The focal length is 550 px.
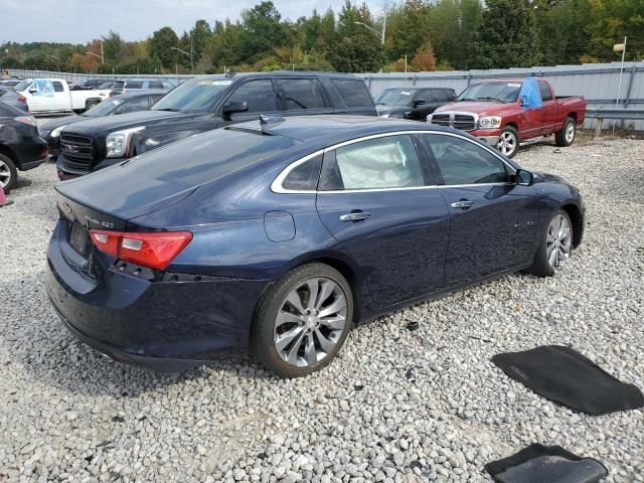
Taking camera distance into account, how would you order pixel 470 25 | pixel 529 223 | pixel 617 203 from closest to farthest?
1. pixel 529 223
2. pixel 617 203
3. pixel 470 25

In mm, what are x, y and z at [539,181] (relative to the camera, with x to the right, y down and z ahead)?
(2027, -557, 5109)

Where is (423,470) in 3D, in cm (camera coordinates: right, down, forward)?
(51, 115, 276)

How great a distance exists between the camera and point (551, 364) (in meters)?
3.75

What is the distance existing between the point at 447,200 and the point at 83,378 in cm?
284

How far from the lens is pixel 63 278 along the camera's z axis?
334cm

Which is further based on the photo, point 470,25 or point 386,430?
point 470,25

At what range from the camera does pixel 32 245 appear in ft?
21.0

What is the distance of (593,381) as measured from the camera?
140 inches

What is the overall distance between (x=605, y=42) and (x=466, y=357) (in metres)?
59.8

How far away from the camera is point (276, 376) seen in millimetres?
3561

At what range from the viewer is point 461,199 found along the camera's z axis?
427 centimetres

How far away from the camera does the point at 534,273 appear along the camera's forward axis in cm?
527

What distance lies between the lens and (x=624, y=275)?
213 inches

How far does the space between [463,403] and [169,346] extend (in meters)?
1.77

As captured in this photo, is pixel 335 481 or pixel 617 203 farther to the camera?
pixel 617 203

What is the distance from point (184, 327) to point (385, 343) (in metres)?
1.62

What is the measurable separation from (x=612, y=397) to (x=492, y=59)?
53.2 meters

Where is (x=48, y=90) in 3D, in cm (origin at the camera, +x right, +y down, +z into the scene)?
(-1280, -710, 2573)

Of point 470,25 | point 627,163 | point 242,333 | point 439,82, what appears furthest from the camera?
point 470,25

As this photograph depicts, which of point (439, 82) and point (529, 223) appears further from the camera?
point (439, 82)

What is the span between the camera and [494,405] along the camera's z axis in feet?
10.9

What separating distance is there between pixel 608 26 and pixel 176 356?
61442mm
